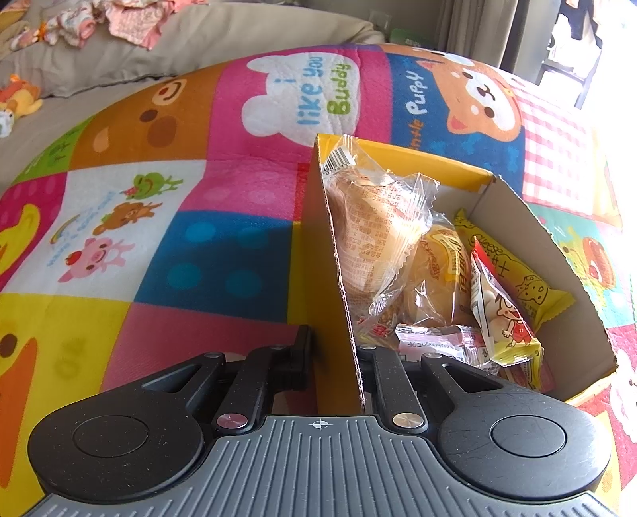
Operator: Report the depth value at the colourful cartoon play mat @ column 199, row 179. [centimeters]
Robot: It's roughly 28 centimeters from the lens.
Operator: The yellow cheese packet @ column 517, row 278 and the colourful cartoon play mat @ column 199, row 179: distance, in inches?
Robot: About 12 inches apart.
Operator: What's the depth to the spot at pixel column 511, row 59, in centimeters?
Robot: Roughly 52 centimeters.
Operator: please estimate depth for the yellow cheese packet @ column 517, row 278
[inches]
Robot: Close to 7 inches.
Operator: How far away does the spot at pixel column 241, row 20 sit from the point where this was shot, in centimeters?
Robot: Somewhere near 66 centimeters.
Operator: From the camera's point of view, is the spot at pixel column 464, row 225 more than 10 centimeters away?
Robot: Yes
